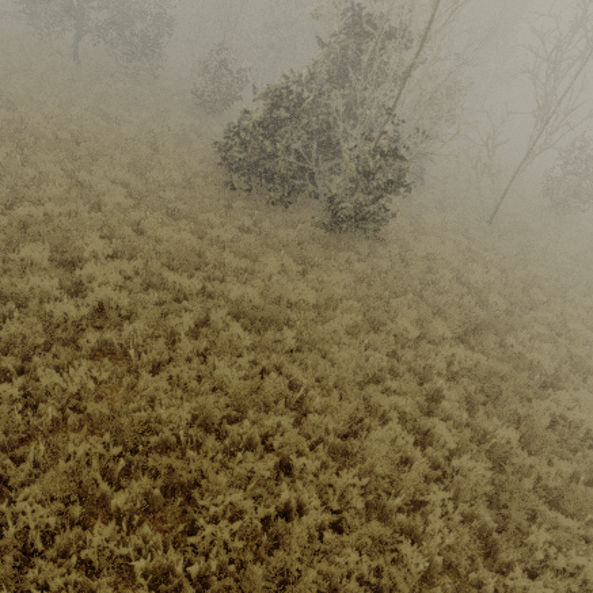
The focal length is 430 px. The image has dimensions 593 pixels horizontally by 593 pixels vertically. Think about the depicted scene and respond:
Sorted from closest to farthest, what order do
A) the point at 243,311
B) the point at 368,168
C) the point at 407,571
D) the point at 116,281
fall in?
the point at 407,571
the point at 116,281
the point at 243,311
the point at 368,168

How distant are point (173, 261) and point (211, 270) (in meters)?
0.85

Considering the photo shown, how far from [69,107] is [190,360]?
14.8 metres

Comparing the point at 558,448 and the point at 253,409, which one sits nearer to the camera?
the point at 253,409

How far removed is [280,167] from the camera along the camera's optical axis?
1330 cm

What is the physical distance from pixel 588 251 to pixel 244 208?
1635cm

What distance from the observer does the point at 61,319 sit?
21.8 ft

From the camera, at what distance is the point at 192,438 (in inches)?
231

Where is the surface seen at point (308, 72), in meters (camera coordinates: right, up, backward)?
(0.35, 6.80, -13.52)

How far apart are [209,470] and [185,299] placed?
175 inches

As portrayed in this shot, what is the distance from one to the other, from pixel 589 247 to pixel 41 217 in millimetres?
23969

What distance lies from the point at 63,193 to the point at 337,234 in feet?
24.0

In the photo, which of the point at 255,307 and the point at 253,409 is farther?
the point at 255,307

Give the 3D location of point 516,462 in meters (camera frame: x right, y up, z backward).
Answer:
(3.33, -2.53, -6.64)

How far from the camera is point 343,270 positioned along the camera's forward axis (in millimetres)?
11516

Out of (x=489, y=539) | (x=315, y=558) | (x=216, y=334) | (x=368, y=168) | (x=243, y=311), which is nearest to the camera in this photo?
(x=315, y=558)

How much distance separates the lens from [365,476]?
19.8ft

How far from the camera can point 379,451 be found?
592 cm

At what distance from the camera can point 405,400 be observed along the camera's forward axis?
7082 millimetres

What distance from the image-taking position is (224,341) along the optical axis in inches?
290

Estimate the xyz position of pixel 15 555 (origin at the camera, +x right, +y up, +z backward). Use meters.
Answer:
(-2.66, -2.46, -3.92)

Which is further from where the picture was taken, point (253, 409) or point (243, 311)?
point (243, 311)

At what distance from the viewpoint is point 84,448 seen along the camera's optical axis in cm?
471
